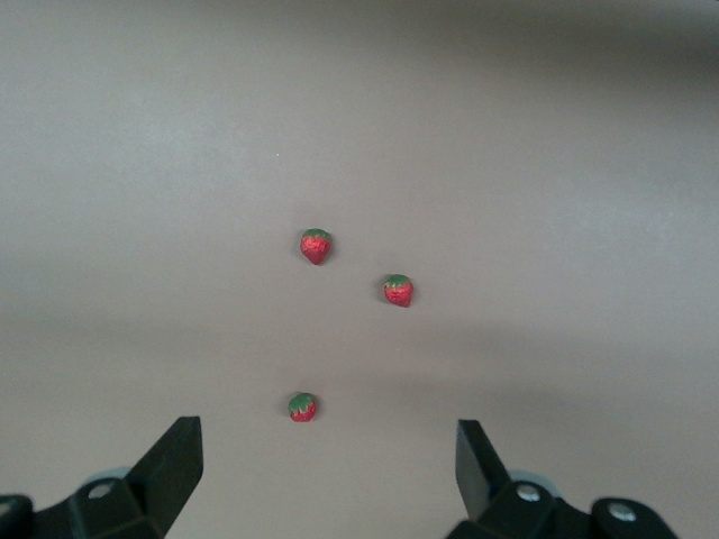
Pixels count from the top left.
depth of the strawberry at pixel (316,244) (centimetres): 46.2
planar gripper move to the strawberry at pixel (316,244) (centimetres; positive means right and up): -3.5, +5.3
